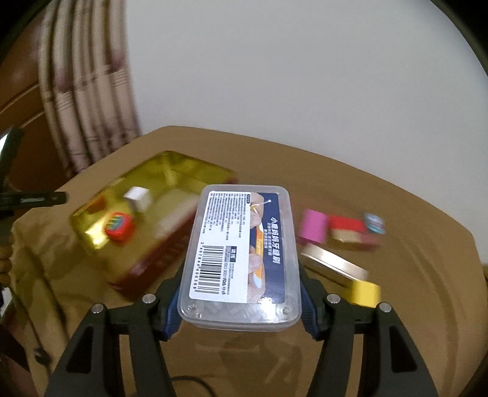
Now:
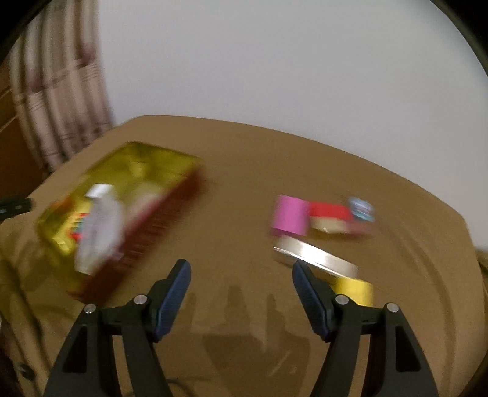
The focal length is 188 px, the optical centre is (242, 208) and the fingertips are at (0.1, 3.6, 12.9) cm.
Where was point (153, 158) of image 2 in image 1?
[186, 167]
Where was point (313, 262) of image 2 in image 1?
[332, 266]
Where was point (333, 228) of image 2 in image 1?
[349, 239]
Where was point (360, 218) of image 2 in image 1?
[373, 231]
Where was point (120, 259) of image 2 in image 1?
[160, 256]
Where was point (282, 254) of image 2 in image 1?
[306, 258]
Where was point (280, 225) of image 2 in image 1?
[304, 234]
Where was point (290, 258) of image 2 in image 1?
[314, 262]
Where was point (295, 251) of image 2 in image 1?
[317, 256]
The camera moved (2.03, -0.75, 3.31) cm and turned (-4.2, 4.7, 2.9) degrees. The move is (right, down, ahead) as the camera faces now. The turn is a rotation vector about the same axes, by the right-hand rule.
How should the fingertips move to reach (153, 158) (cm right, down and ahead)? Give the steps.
Same point in image 1: (186, 167)
Lens distortion: too large to triangulate
Estimated depth: about 28.5 cm
Right of the camera: about -15.1 cm
Down from the camera: about -8.5 cm
Offset = (right, down, depth) - fingertips = (-15.1, -8.5, 28.5) - (0.1, 3.6, 12.9) = (-15.2, -12.1, 15.6) cm
Between the fingers? no
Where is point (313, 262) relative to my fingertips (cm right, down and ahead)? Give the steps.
Same point in image 1: (332, 266)
Lens distortion: too large to triangulate
Estimated depth: about 18.3 cm
Right of the camera: about 7.5 cm
Down from the camera: about 5.6 cm
Offset = (right, down, depth) - fingertips = (7.5, 5.6, 18.3) - (0.1, 3.6, 12.9) = (7.4, 2.0, 5.4) cm
Between the fingers? no
